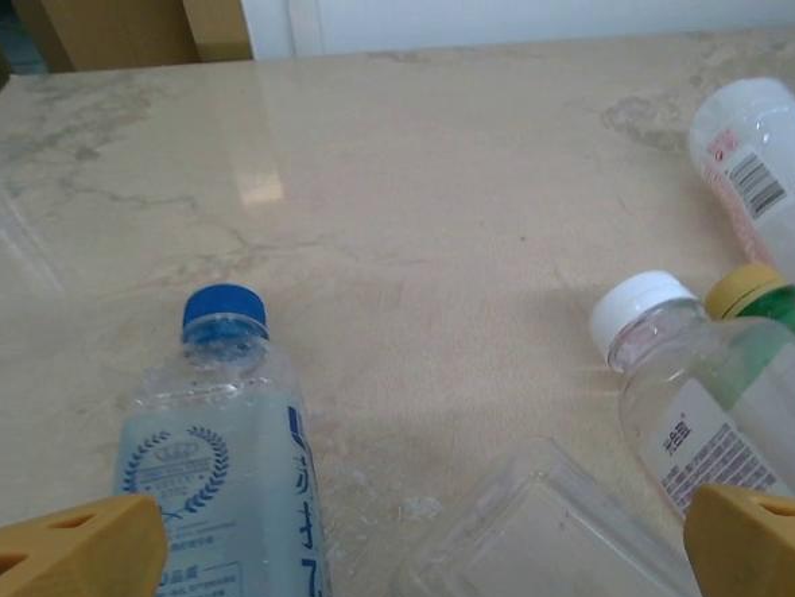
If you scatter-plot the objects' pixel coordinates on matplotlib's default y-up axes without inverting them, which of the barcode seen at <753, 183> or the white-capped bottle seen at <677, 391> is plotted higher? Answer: The white-capped bottle.
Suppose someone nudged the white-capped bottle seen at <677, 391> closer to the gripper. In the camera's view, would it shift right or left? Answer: Left.
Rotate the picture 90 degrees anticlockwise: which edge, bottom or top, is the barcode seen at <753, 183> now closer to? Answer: Top.
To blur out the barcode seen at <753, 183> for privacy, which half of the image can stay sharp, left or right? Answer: Left.
